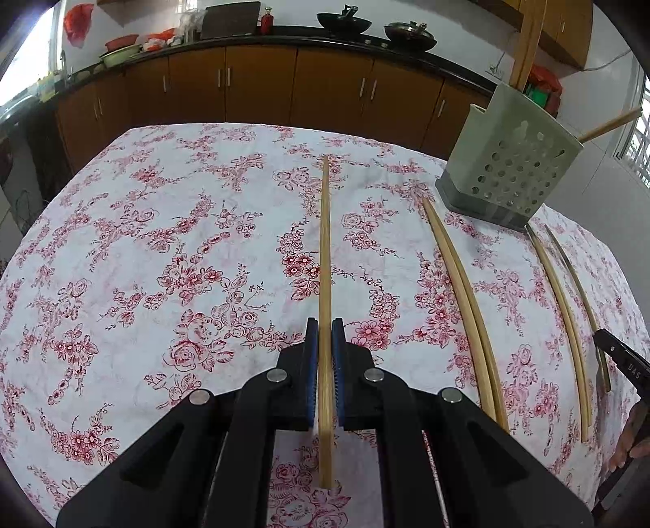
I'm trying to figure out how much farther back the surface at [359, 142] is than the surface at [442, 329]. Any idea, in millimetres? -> 153 mm
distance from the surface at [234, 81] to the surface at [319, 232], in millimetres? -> 1345 mm
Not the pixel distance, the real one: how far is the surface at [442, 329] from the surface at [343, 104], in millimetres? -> 1313 mm
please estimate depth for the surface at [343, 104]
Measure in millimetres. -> 1119 mm
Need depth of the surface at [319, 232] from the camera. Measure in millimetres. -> 179 mm
